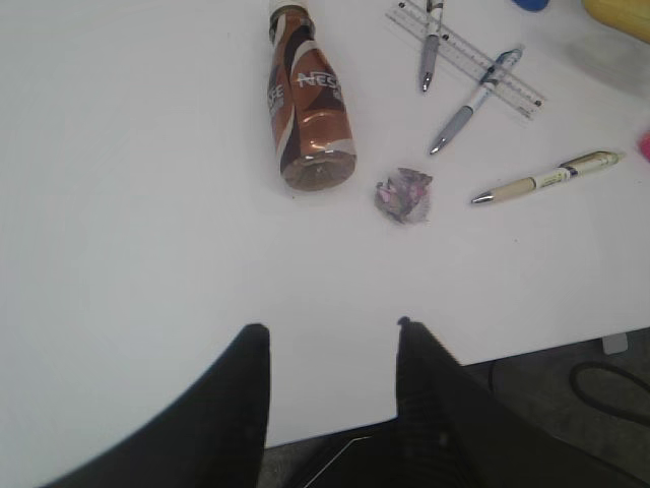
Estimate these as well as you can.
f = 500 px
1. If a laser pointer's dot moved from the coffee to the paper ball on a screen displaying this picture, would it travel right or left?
right
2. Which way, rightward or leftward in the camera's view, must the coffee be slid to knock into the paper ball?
rightward
